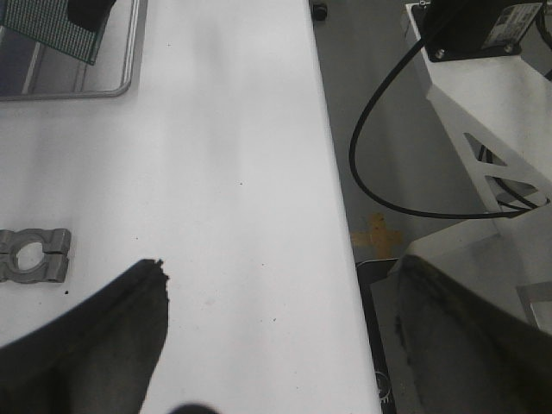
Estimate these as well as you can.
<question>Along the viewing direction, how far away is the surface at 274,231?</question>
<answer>33.6 centimeters</answer>
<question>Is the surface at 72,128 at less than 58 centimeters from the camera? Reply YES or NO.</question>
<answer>YES</answer>
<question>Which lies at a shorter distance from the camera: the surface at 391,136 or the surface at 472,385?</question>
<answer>the surface at 472,385</answer>
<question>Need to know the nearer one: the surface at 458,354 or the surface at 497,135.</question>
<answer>the surface at 458,354</answer>
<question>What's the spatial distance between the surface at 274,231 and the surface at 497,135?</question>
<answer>25.8 centimeters</answer>
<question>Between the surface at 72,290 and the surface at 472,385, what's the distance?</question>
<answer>30.2 centimeters</answer>
